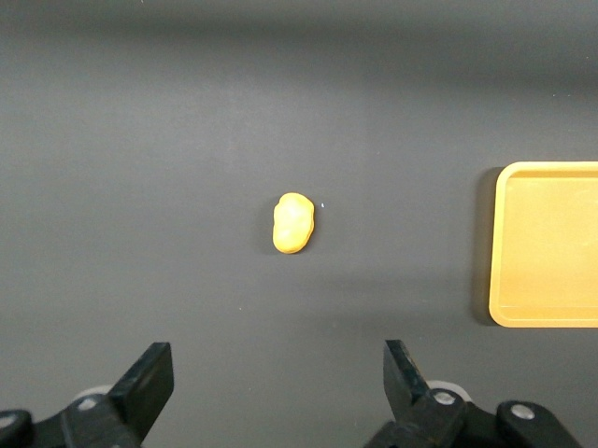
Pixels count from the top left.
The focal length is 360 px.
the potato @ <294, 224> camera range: 542 mm
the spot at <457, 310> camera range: 607 mm
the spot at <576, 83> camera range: 562 mm
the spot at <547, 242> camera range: 588 mm
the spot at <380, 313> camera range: 609 mm
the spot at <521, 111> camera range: 568 mm
